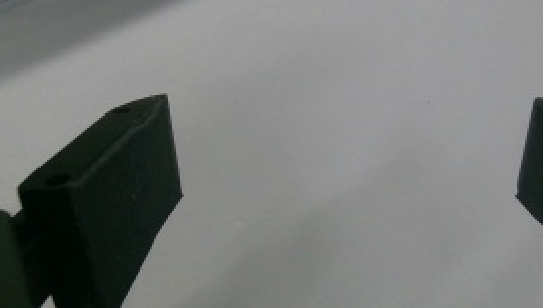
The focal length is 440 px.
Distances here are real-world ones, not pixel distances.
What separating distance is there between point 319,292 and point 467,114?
0.092m

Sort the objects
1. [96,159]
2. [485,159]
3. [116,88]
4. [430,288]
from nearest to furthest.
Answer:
[96,159] → [430,288] → [485,159] → [116,88]

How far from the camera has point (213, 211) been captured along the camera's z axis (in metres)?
0.156

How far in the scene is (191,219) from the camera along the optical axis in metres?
0.156

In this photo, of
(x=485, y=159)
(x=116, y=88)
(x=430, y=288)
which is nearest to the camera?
(x=430, y=288)

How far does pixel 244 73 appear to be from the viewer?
0.604ft

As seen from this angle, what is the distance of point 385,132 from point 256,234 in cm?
6.3

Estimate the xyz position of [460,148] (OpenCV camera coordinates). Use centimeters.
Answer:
(7.3, -0.2, 16.3)

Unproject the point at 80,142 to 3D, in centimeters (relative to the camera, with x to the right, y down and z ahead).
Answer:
(-3.5, -0.2, 8.5)

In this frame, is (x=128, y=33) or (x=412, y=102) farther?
(x=128, y=33)

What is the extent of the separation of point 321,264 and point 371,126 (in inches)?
2.26

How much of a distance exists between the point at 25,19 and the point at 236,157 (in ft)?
0.388

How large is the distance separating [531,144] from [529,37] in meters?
0.122

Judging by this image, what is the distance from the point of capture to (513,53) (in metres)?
0.184

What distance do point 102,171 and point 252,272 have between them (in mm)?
80

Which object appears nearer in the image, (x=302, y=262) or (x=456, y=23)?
(x=302, y=262)

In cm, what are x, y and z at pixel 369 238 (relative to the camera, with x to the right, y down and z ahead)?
(3.4, 2.9, 14.9)

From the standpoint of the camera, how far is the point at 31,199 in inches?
2.89

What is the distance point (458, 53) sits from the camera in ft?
0.605

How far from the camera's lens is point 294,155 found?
0.542 feet

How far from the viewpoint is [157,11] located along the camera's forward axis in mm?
203

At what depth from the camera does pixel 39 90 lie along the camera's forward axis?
0.605ft

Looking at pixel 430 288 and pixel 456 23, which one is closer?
pixel 430 288
